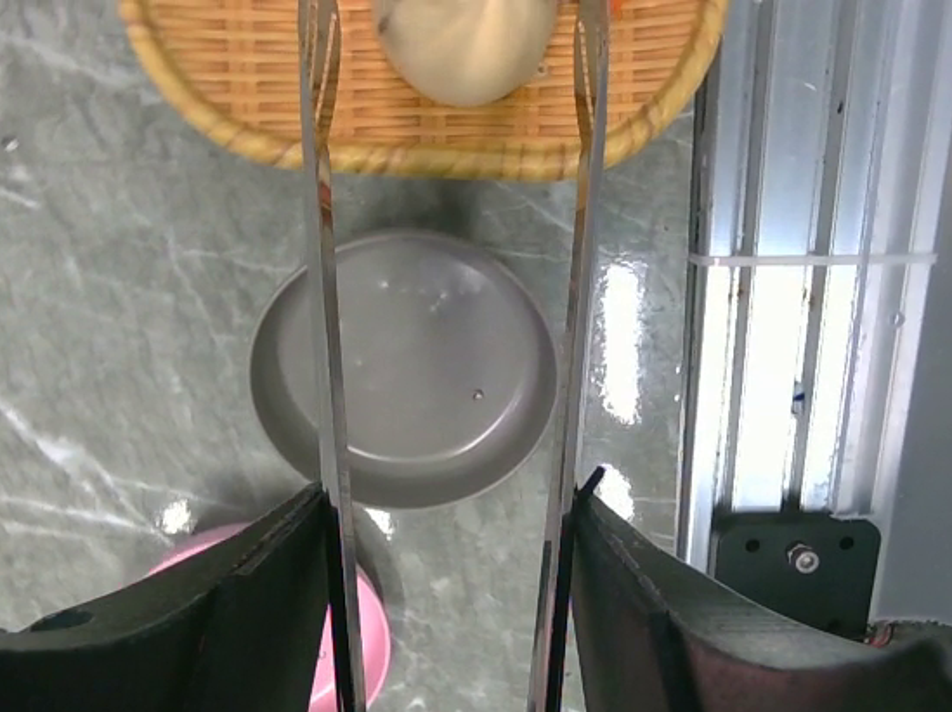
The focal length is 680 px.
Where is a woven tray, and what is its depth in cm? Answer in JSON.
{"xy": [240, 68], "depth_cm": 22.8}
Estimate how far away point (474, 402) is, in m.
0.276
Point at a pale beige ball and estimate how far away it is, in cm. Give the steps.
Location: (467, 38)
Endpoints: (385, 53), (543, 53)
Size in the image = 543 - 385 = 158 px
Physical size: about 5.0 cm
Distance from the camera = focal length * physical size / size in the image = 680 * 5.0 / 158 = 21.5 cm
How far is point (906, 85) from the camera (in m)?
0.243
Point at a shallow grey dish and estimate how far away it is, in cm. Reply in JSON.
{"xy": [404, 375], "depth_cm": 27.4}
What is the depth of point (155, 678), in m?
0.067
